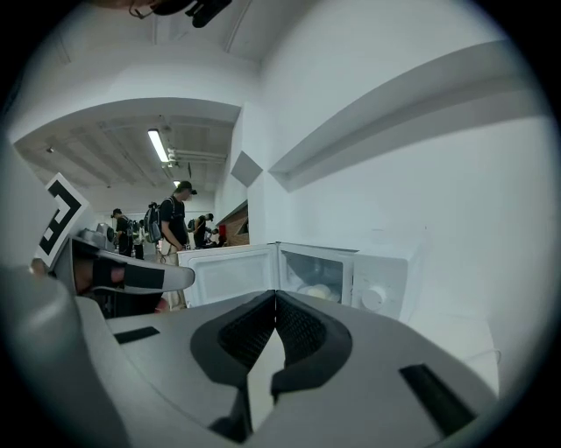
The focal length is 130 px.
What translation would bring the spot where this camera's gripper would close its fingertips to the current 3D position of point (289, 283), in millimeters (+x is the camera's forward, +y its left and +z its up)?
(420, -46, -200)

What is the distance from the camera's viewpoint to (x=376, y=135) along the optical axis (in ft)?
1.274

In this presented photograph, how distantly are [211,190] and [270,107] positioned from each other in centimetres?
463.1

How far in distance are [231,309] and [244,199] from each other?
158.8 centimetres

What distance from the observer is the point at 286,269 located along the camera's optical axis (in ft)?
1.715

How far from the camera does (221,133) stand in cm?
236.2

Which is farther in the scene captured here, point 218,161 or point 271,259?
point 218,161

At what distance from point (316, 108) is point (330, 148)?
20.6 centimetres

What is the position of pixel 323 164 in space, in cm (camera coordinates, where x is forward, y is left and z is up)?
(63.9, -22.7, 31.3)

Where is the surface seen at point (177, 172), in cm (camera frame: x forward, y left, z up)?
(337.5, 320.3, 159.6)

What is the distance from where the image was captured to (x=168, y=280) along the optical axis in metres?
0.104

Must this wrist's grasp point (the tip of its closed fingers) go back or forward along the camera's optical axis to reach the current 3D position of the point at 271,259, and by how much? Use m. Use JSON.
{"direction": "forward", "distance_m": 0.390}

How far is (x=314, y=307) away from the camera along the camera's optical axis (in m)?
0.077

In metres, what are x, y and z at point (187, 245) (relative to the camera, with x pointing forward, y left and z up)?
(1.462, 1.175, -0.273)

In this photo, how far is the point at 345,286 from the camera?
266mm

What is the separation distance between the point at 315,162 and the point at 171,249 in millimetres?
1711

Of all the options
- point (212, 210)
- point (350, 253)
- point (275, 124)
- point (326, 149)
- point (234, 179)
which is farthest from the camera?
point (212, 210)

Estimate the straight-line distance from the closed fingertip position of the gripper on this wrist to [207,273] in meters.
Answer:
0.375

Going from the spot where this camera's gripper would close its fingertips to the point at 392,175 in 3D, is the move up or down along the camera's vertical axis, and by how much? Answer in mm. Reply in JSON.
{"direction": "up", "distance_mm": 224}

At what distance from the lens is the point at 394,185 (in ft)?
1.214

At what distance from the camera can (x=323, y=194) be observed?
65.9cm

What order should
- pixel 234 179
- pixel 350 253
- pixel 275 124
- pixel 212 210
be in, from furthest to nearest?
pixel 212 210 > pixel 234 179 > pixel 275 124 > pixel 350 253

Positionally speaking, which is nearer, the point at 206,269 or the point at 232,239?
the point at 206,269

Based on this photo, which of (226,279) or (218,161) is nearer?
(226,279)

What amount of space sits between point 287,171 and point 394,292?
88.7 centimetres

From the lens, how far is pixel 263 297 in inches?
3.66

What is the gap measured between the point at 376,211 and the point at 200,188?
18.670 ft
